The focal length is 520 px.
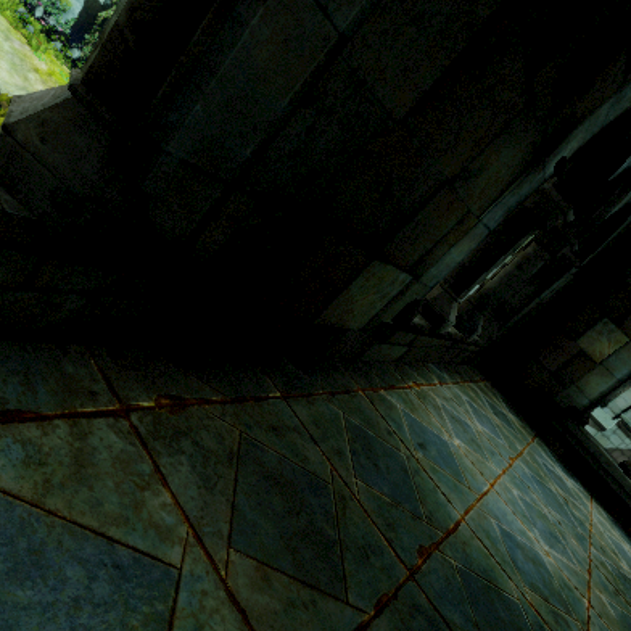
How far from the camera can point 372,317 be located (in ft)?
9.50

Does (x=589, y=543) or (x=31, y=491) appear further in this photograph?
(x=589, y=543)

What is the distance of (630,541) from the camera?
546 cm

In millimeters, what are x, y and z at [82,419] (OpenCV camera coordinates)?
(-605, 275, 1291)

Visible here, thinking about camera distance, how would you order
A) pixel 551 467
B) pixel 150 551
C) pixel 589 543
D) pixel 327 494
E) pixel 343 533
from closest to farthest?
1. pixel 150 551
2. pixel 343 533
3. pixel 327 494
4. pixel 589 543
5. pixel 551 467

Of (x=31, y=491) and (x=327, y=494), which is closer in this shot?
(x=31, y=491)

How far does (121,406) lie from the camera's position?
1.43m

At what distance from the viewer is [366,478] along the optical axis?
2.17m

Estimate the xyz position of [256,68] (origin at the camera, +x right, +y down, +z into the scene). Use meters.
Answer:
(-0.13, -0.53, 1.19)

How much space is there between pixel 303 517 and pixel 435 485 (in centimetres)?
126

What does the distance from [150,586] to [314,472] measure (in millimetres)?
923

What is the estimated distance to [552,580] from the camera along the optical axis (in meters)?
2.89

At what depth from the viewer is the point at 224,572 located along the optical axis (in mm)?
1235

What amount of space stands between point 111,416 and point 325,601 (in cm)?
81

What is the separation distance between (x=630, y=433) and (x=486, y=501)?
1947cm

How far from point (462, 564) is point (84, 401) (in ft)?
5.87

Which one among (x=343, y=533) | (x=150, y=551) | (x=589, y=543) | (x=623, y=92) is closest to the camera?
(x=150, y=551)

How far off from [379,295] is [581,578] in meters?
2.42

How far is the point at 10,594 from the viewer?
85 cm

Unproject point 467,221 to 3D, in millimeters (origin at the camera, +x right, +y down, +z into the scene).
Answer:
(750, -446, 2668)

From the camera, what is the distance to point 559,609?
2.63 metres

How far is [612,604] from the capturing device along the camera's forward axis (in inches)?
132

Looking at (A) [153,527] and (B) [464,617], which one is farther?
(B) [464,617]
